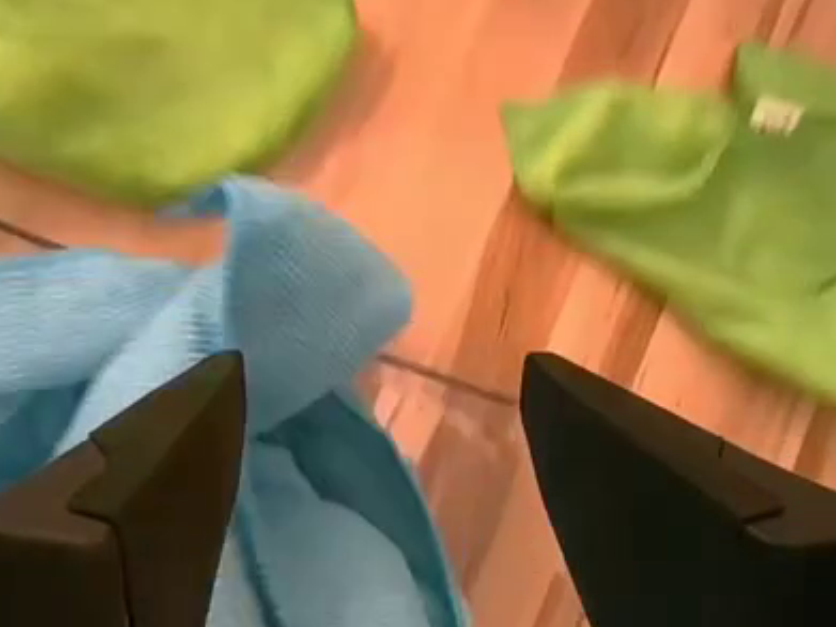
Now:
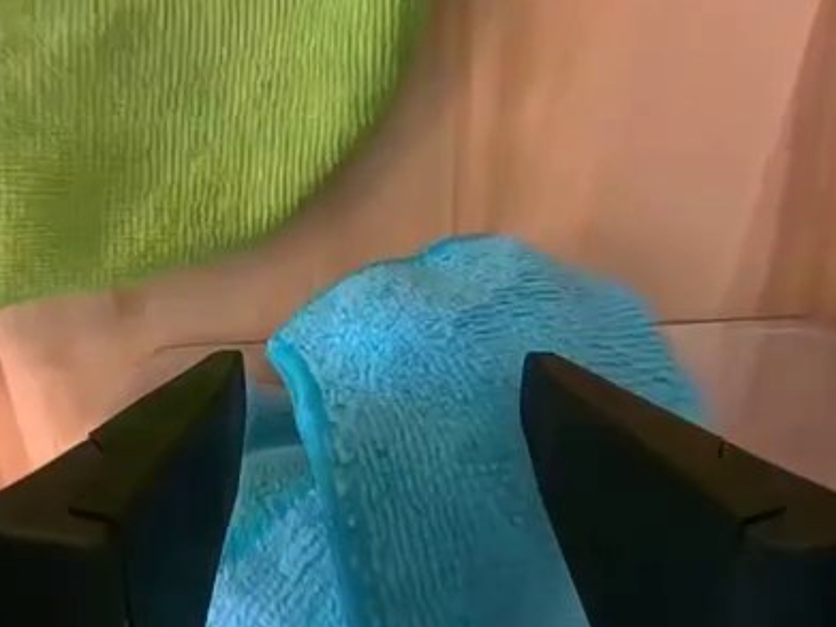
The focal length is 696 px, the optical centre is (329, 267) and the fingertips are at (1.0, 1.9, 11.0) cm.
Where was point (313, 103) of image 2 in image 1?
[234, 134]
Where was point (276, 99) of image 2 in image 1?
[213, 121]
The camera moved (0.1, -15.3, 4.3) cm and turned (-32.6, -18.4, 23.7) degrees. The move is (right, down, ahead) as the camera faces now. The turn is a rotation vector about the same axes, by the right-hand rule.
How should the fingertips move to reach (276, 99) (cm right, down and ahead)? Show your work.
In image 1: (213, 121)
Lens distortion: small
Without the rotation = (213, 121) rotated by (32.6, 18.4, -23.7) degrees = (272, -357)
Disparity in y = -357 - 99 = -456 px
Pixels from centre = -357 - 267 = -624 px
Depth = (focal length × move down - pixels from centre × move ahead) / disparity = (696 × (-15.3) - (-624) × 4.3) / (-456) = (-10648.8 - (-2683.2)) / (-456) = -7965.6 / (-456) = 17.5 cm
Right of the camera = (x - centre x) × depth / focal length = (276 - 329) × 17.5 / 696 = -1.3 cm
Down from the camera = (y - centre y) × depth / focal length = (99 - 267) × 17.5 / 696 = -4.2 cm
From the fingertips = (right, down, depth) - fingertips = (-1.3, -4.2, 17.5) - (1.0, 1.9, 11.0) = (-2.3, -6.1, 6.5) cm
Is that point where the fingertips would close? no
